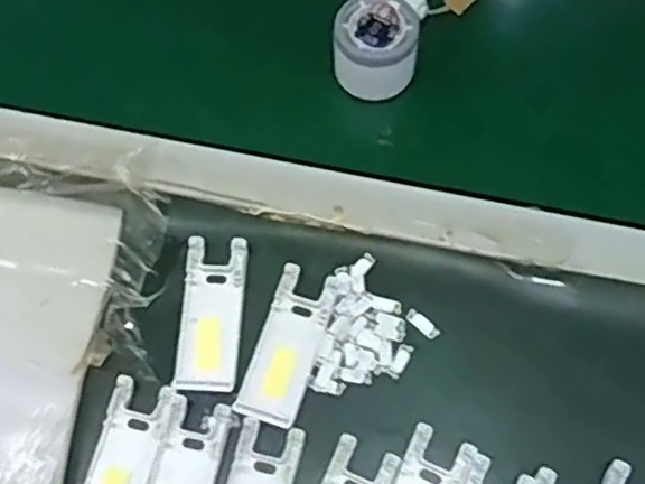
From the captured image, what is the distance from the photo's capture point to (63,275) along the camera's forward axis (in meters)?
0.506

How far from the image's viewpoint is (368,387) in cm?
47.6

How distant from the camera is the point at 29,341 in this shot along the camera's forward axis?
19.12 inches

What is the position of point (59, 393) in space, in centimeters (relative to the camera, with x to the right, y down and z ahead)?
(-16.7, 9.7, 46.8)

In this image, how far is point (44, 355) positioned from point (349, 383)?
0.654ft

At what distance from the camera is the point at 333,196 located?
0.527 meters

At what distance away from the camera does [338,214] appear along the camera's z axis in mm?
522

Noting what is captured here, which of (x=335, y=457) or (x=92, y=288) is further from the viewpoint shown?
(x=92, y=288)

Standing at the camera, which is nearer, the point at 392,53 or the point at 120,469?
the point at 120,469

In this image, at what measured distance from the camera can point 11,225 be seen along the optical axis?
1.705 ft

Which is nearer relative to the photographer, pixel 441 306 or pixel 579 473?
pixel 579 473

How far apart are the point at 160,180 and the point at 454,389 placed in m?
0.248

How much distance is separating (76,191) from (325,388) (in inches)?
8.84

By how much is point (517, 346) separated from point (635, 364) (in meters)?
0.074

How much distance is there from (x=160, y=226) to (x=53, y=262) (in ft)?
0.251

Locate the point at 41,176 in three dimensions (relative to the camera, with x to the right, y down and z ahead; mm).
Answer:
(-199, -46, 531)

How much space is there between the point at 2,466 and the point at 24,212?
0.573 ft

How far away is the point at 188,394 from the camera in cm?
47.2

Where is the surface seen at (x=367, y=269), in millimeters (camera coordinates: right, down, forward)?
(31, 19, 507)

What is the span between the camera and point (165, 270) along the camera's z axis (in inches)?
20.21

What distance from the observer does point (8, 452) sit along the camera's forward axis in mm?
457
